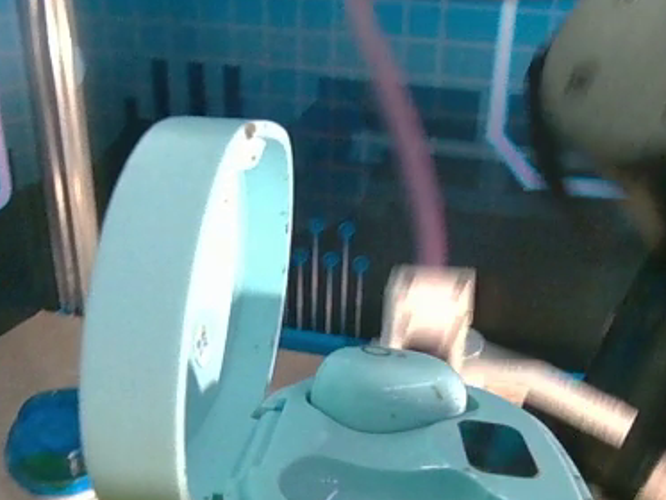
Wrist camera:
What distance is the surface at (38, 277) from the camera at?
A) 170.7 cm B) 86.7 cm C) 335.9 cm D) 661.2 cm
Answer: B) 86.7 cm
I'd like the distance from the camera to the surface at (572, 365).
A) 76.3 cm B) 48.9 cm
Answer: A) 76.3 cm
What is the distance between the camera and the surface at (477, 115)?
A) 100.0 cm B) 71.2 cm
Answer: B) 71.2 cm
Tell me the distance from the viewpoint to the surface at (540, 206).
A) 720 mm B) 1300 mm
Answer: A) 720 mm
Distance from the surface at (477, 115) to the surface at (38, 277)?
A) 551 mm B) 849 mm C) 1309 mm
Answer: A) 551 mm
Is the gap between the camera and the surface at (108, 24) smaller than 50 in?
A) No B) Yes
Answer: B) Yes
